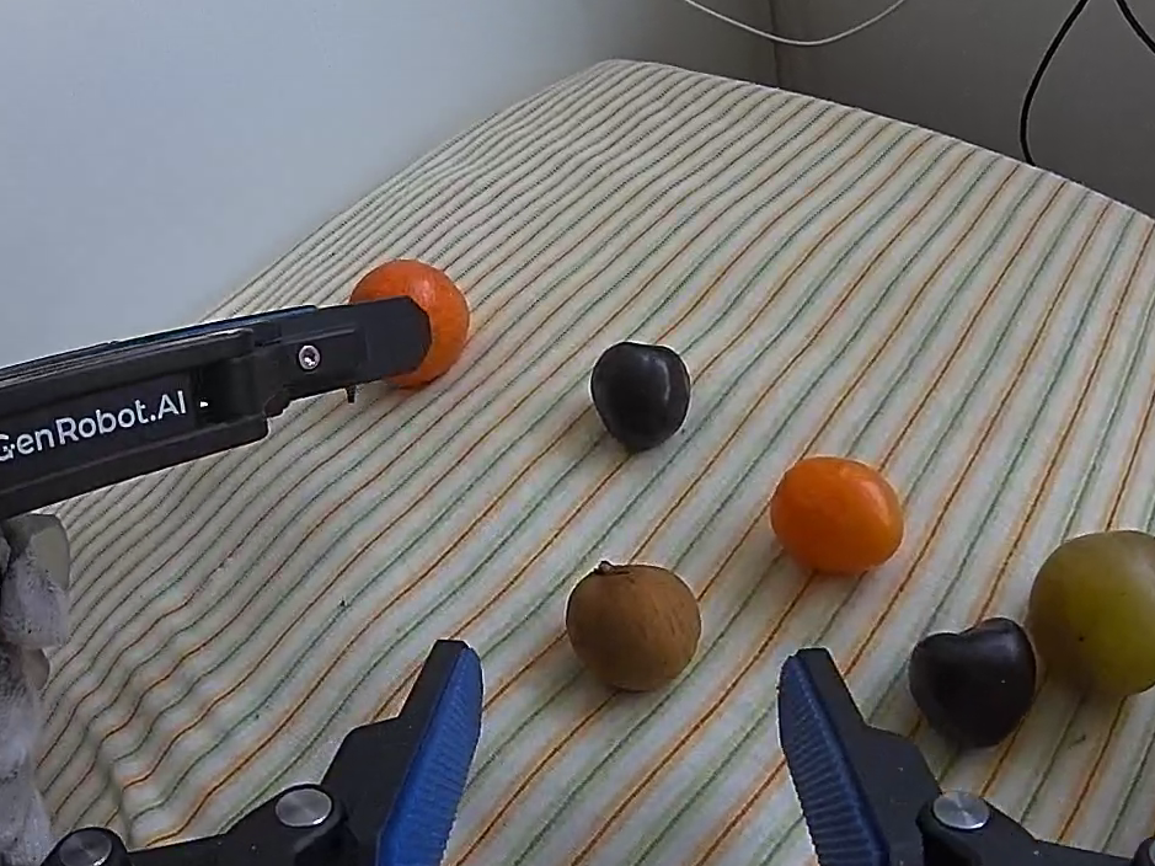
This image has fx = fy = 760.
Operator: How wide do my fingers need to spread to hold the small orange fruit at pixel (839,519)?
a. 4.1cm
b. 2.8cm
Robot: b
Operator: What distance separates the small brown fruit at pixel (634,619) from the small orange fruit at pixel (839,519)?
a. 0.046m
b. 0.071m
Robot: a
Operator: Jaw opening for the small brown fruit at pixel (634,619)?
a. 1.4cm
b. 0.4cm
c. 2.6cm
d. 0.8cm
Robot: c
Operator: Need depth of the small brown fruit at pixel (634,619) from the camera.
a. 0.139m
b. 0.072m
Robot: a
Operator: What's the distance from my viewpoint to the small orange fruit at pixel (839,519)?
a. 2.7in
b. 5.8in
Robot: b
